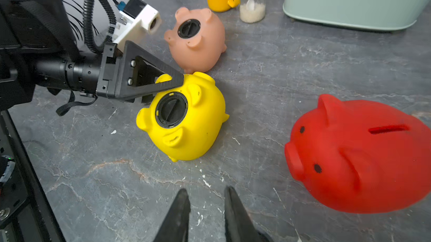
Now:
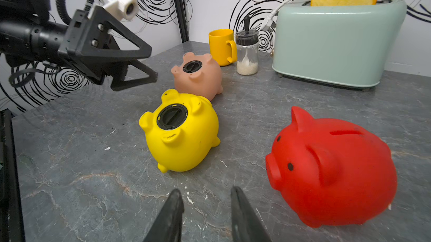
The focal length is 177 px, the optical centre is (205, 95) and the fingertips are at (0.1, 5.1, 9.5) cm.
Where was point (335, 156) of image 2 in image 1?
[375, 164]
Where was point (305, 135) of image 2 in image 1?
[338, 134]
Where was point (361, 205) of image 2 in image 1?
[394, 203]
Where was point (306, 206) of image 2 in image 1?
[332, 204]
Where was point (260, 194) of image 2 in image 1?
[277, 172]
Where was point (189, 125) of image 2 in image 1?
[191, 121]
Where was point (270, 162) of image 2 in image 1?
[291, 152]
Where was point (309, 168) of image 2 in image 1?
[342, 176]
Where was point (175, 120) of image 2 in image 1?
[175, 112]
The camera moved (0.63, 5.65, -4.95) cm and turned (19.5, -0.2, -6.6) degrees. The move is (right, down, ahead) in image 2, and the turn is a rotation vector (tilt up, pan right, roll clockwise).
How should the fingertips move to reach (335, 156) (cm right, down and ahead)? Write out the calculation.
In image 1: (375, 164)
Lens distortion: small
Without the rotation = (375, 164) rotated by (-19.5, 0.2, 6.6) degrees = (405, 275)
Shift in y = 275 − 156 = 119 px
Pixels from centre = 275 − 95 = 180 px
Depth = (focal length × move down − pixels from centre × move ahead) ÷ shift = (177 × 5.65 − 180 × (-4.95)) ÷ 119 = (1000.05 − (-891)) ÷ 119 = 1891.05 ÷ 119 = 15.9 cm
Right of the camera ≈ 11.7 cm
Down from the camera ≈ 5.1 cm
From the fingertips = (right, down, depth) − fingertips = (11.7, 5.1, 15.9) − (0.1, 5.1, 9.5) = (11.6, 0.0, 6.4) cm
Between the fingers? no
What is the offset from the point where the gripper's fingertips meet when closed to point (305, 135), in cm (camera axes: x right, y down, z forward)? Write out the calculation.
In image 1: (338, 134)
Lens distortion: small
Without the rotation = (338, 134) rotated by (-19.5, 0.2, 6.6) degrees = (352, 225)
Shift in y = 225 − 135 = 90 px
Pixels from centre = 225 − 95 = 130 px
Depth = (focal length × move down − pixels from centre × move ahead) ÷ shift = (177 × 5.65 − 130 × (-4.95)) ÷ 90 = (1000.05 − (-643.5)) ÷ 90 = 1643.55 ÷ 90 = 18.3 cm
Right of the camera ≈ 10.5 cm
Down from the camera ≈ 3.9 cm
From the fingertips = (right, down, depth) − fingertips = (10.5, 3.9, 18.3) − (0.1, 5.1, 9.5) = (10.4, -1.2, 8.8) cm
Between the fingers? no
